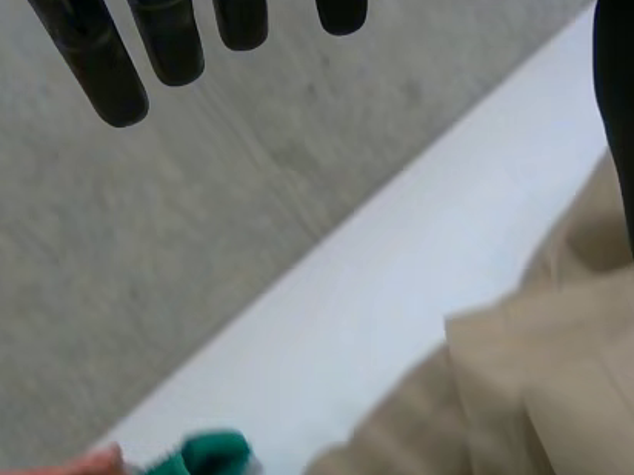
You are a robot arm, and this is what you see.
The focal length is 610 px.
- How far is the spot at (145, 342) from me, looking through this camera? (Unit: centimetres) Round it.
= 69
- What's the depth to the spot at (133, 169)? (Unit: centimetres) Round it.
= 66
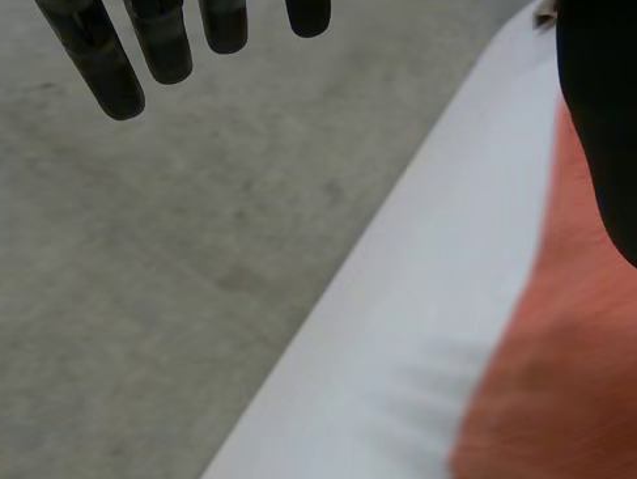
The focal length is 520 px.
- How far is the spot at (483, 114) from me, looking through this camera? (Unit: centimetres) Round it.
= 63
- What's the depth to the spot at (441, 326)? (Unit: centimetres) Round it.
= 38
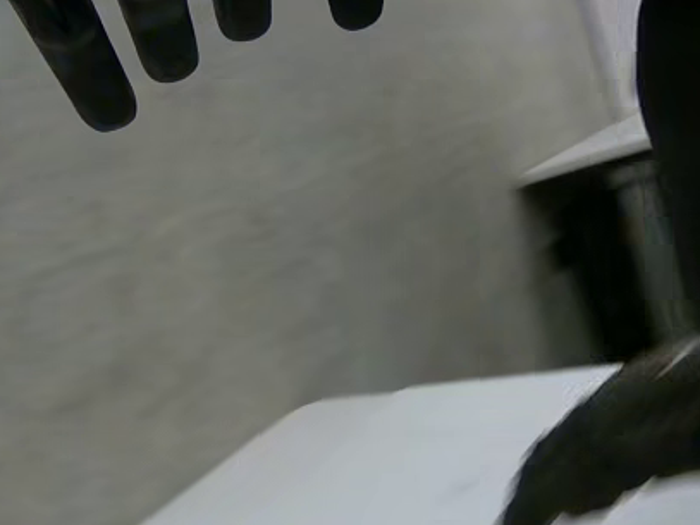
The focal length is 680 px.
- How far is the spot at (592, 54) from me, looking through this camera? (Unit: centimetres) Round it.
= 251
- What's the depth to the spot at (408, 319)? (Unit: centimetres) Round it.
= 125
